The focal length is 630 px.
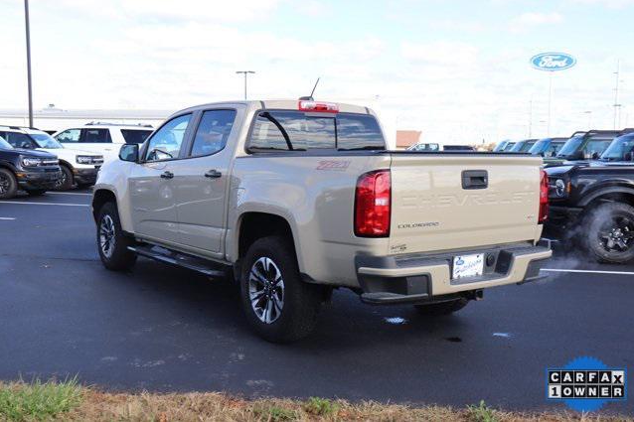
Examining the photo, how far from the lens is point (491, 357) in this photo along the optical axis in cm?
498

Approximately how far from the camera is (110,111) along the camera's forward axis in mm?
60000

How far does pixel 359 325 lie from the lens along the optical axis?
5.82 metres

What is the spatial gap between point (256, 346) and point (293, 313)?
1.63 feet

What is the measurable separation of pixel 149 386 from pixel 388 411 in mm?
1642

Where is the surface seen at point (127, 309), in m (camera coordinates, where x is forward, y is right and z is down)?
(6.23, -1.86, 0.97)

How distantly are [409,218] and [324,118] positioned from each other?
2206mm

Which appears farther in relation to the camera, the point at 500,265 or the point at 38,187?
the point at 38,187

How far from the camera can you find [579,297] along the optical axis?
22.6ft

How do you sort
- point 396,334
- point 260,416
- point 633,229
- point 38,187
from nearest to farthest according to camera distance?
point 260,416 < point 396,334 < point 633,229 < point 38,187

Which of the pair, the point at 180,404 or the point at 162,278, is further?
the point at 162,278

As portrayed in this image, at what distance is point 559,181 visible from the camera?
28.6 feet

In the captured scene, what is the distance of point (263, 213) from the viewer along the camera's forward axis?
5.33 meters

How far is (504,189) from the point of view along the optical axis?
16.3ft

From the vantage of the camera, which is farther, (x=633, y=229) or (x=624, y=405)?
(x=633, y=229)

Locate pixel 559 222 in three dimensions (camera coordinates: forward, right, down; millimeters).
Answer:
(8758, 3354, 165)

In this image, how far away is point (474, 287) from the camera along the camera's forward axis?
468 cm

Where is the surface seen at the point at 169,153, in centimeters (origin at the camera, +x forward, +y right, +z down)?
(677, -157, -61)

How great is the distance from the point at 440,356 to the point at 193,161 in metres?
2.99

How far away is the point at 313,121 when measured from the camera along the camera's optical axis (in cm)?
627

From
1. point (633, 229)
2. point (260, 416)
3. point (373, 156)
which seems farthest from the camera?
point (633, 229)

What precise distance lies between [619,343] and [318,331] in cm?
255

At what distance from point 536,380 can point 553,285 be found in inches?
127
